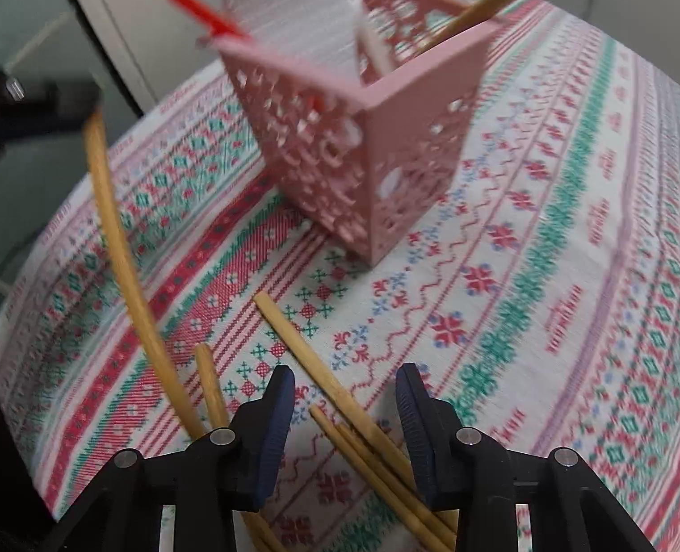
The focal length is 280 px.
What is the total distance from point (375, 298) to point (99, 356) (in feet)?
0.483

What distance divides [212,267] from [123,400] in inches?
3.28

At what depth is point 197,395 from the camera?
116 millimetres

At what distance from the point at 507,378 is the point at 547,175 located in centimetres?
11.3

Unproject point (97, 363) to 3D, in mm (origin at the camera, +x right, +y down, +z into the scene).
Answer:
(-130, 46, 122)

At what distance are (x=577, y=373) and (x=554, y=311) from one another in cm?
3.0

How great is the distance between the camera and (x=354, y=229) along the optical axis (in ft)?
0.377

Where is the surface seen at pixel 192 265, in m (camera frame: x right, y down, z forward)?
(-0.073, -0.006, 0.139)

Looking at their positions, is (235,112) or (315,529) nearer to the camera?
(315,529)

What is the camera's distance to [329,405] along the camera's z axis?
0.111 meters

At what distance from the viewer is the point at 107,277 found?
0.142m

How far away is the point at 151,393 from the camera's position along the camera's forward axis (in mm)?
116

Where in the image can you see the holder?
[368, 131]

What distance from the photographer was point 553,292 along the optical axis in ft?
0.366

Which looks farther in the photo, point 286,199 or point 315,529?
point 286,199

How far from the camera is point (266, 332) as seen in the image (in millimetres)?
124

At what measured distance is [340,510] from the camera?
0.094 m

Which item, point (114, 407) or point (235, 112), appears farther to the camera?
point (235, 112)
